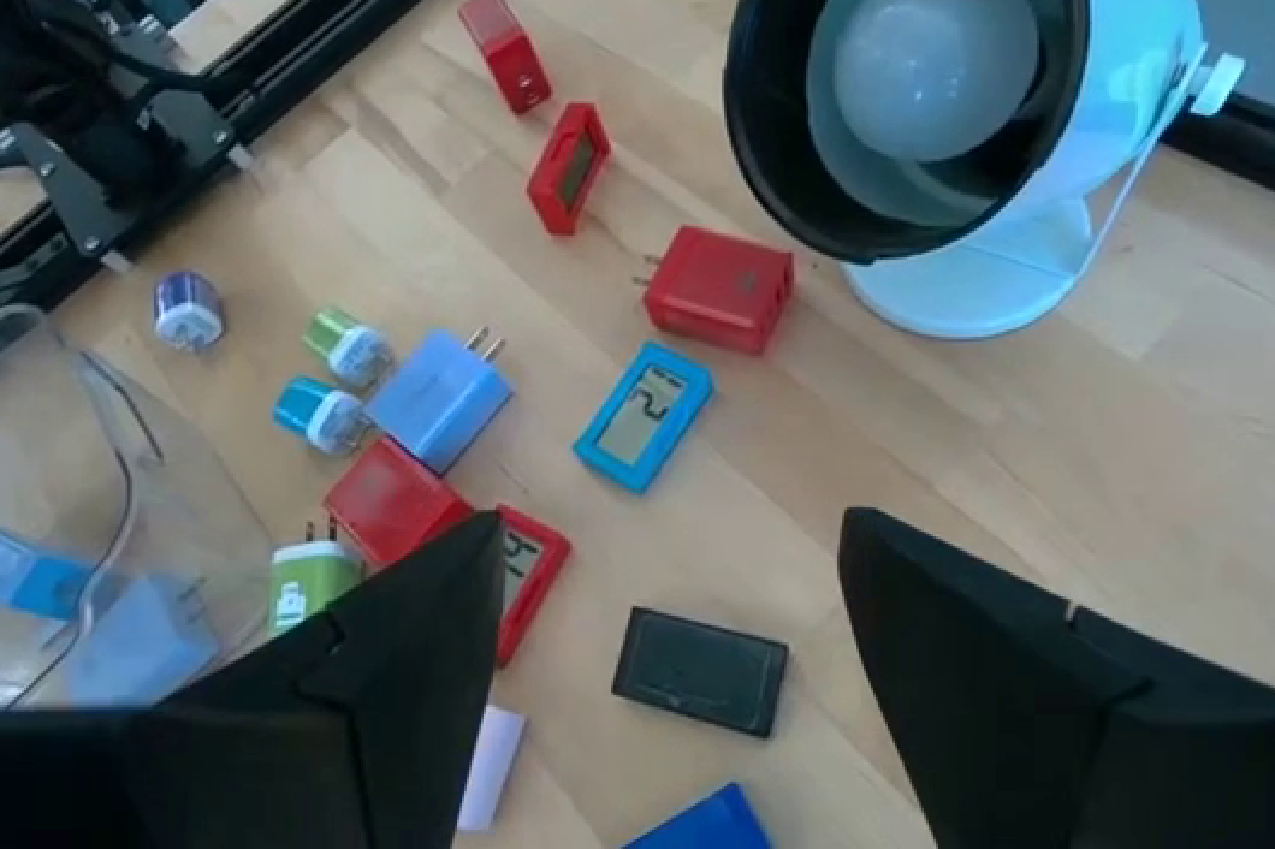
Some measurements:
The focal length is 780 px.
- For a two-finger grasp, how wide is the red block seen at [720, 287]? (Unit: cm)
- 6.1 cm
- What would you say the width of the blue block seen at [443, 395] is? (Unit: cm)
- 5.5 cm
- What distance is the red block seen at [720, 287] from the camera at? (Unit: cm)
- 35.2 cm
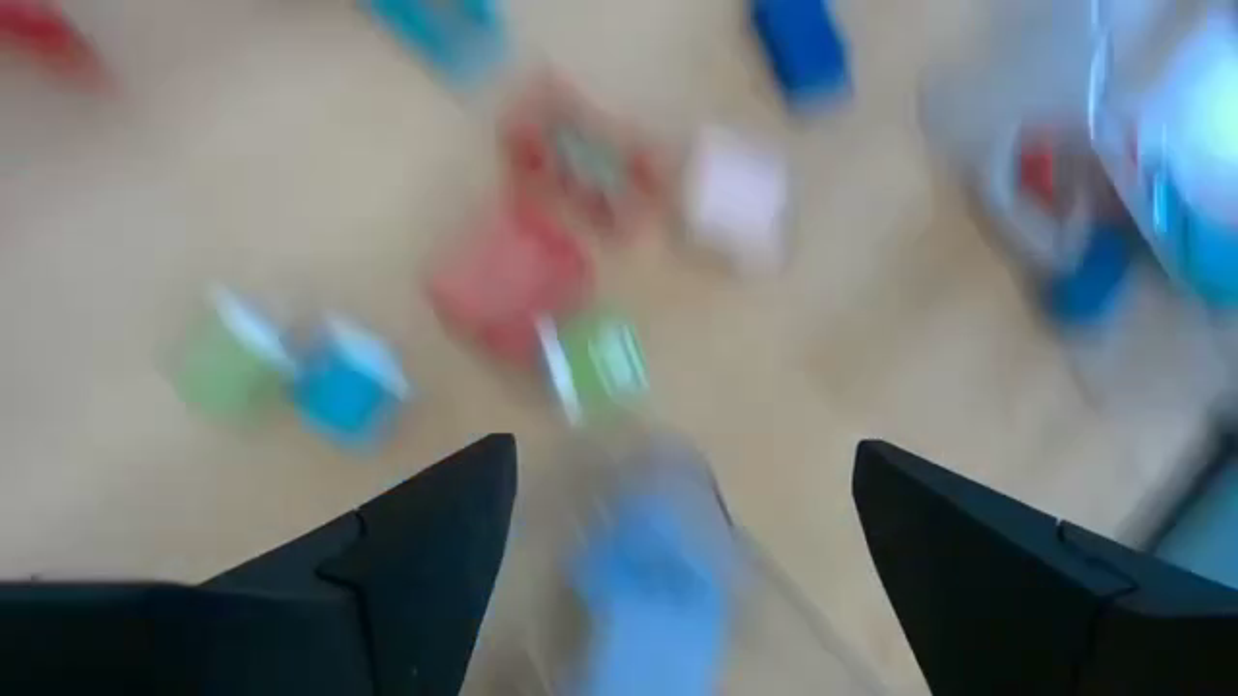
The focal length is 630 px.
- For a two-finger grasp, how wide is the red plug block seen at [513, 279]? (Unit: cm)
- 4.6 cm
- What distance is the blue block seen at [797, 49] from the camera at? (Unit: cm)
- 30.3 cm
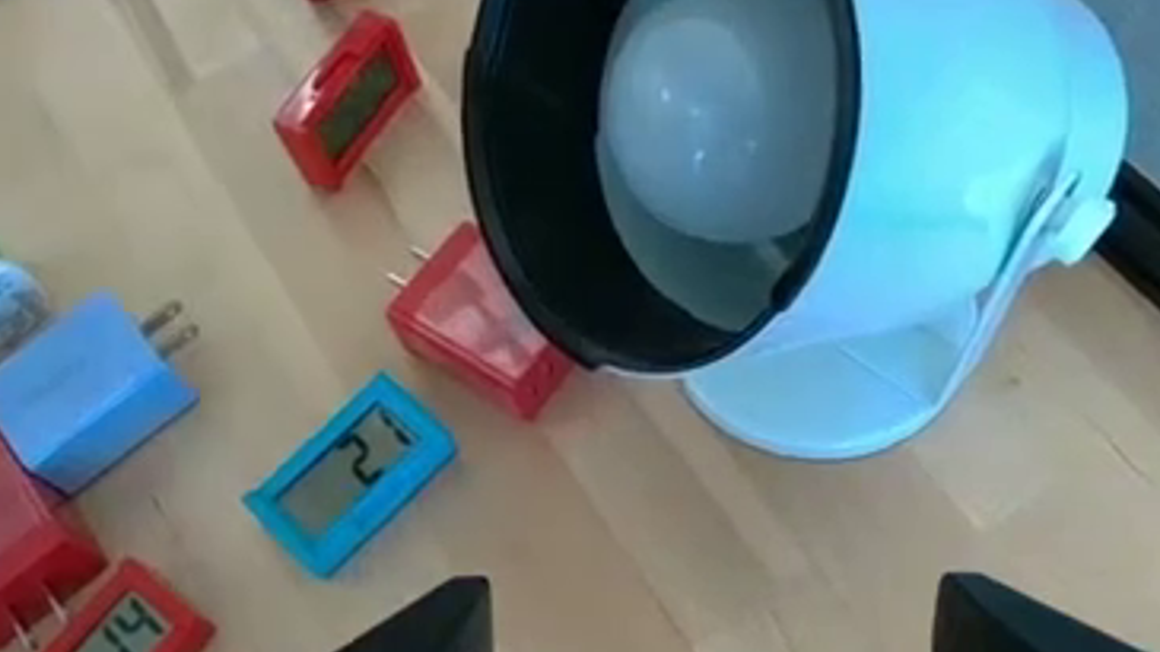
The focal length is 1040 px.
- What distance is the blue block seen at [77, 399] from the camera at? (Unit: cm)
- 34.5 cm
